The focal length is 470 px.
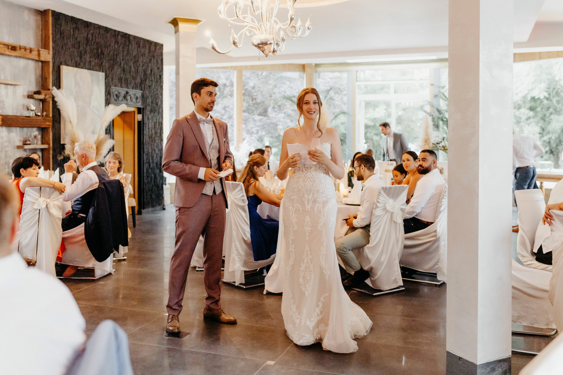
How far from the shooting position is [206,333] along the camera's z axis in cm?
346

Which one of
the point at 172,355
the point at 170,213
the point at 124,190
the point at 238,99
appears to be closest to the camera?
the point at 172,355

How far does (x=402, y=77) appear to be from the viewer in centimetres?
1329

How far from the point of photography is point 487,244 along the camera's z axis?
248 centimetres

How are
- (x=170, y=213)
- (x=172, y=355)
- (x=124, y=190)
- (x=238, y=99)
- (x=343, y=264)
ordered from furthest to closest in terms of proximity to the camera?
1. (x=238, y=99)
2. (x=170, y=213)
3. (x=124, y=190)
4. (x=343, y=264)
5. (x=172, y=355)

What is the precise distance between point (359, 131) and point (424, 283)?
9.18 m

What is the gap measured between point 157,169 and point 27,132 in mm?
3319

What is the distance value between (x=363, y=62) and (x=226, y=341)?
448 inches

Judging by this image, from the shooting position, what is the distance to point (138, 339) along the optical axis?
11.0 feet

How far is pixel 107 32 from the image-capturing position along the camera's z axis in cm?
901

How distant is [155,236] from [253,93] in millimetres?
6823

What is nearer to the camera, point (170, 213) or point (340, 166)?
point (340, 166)

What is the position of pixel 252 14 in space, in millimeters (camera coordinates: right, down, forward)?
(-457, -2712, 7352)

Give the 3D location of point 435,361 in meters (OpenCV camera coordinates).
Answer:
(0.97, 1.09, 2.95)

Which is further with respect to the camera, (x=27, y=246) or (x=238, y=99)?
(x=238, y=99)

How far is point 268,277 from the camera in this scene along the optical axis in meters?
4.50

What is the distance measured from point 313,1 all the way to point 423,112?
23.1 ft

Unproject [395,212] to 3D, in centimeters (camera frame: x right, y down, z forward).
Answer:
(112, 24, 459)

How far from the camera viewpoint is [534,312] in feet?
10.5

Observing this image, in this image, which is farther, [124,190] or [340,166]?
[124,190]

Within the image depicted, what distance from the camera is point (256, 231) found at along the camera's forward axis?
15.6 feet

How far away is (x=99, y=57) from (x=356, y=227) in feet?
21.6

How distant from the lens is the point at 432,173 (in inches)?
193
